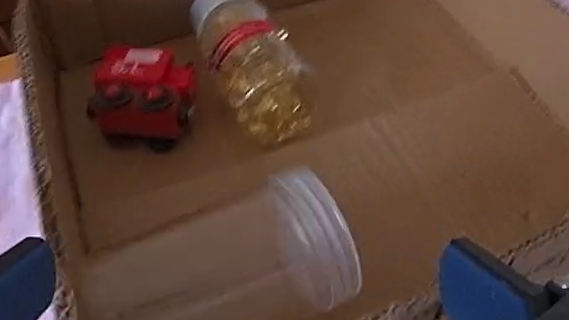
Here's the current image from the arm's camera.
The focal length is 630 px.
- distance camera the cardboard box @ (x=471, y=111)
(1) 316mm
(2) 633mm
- 1
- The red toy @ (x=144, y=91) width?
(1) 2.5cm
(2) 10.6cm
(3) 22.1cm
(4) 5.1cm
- 4
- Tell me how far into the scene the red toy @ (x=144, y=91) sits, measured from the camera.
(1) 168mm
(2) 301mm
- 2
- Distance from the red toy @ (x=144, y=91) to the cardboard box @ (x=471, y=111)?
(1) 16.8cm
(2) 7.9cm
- 1
